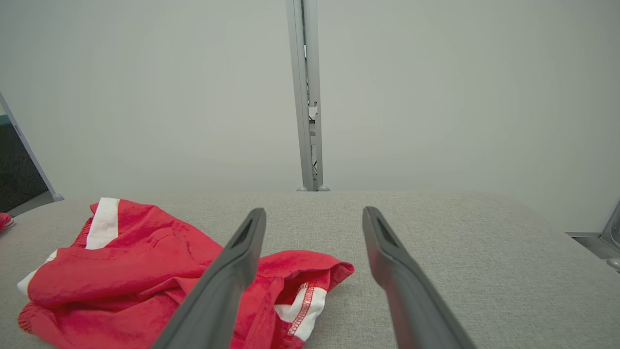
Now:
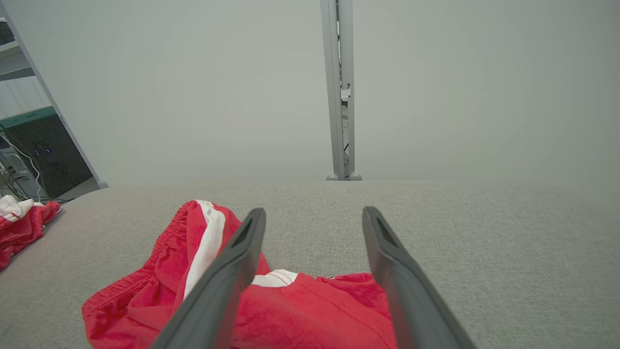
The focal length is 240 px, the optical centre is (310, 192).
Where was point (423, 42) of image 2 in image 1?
[382, 67]
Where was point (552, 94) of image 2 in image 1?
[494, 115]
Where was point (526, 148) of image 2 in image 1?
[475, 163]
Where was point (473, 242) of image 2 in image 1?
[423, 242]
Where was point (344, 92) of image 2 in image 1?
[312, 109]
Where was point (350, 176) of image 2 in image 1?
[318, 189]
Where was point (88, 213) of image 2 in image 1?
[42, 225]
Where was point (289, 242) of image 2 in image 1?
hidden
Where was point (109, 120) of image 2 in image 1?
[69, 130]
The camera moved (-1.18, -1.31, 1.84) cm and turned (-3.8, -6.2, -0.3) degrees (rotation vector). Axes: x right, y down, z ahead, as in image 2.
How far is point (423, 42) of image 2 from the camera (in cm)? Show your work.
Same point in image 1: (382, 67)
Lens distortion: small
Without the rotation = (382, 67) rotated by (3.8, 6.2, 0.3) degrees = (416, 41)
Shift in x = 416 - 423 = -7 px, too small to triangulate
Depth ≈ 55.1 cm
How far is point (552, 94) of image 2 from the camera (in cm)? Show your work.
Same point in image 1: (494, 115)
Lens distortion: too large to triangulate
Depth ≈ 54.4 cm
